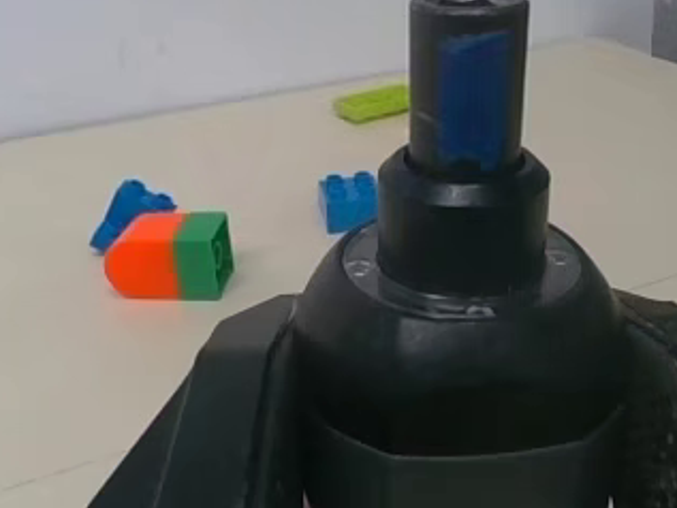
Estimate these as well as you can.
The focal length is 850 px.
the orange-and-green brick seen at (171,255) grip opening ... 2 in
